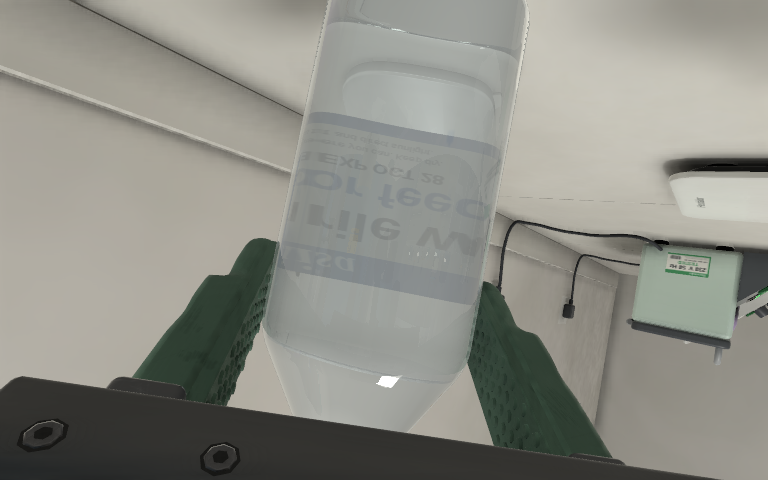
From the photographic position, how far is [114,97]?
304mm

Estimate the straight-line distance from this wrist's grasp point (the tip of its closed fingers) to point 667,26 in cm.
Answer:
18.3

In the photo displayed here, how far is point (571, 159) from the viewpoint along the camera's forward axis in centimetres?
41.2

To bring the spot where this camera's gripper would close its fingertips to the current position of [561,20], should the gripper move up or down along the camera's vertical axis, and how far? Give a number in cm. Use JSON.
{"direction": "up", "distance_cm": 12.3}

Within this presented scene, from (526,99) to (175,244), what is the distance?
0.989 feet

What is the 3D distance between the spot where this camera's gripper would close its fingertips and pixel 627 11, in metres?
0.170

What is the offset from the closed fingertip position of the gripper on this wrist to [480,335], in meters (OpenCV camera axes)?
(0.034, 0.013, -0.021)

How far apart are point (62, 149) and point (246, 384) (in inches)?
10.32

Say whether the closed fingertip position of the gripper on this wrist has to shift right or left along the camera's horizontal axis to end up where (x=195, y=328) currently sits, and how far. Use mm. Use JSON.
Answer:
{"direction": "left", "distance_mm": 37}

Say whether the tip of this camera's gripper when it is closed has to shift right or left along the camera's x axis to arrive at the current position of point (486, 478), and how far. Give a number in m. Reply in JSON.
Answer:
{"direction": "right", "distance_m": 0.019}

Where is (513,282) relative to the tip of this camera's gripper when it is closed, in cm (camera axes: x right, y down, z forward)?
(28.4, 7.6, 76.8)

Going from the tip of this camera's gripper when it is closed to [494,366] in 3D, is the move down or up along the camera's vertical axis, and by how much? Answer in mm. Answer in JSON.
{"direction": "down", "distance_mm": 19}

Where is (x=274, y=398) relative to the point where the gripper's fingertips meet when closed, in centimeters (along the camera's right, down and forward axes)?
(-11.4, 15.5, 30.7)

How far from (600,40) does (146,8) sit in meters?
0.273

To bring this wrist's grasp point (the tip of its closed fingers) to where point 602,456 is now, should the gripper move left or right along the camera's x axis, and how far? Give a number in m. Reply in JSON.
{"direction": "right", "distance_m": 0.048}

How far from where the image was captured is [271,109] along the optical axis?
0.403 m

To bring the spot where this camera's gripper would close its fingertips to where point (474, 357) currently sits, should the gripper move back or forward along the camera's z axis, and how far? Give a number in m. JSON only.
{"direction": "back", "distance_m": 0.019}

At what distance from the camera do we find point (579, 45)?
0.737 ft

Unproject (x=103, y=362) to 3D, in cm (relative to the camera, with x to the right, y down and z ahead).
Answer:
(-21.6, 9.4, 32.8)

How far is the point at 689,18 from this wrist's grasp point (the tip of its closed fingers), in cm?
18.4
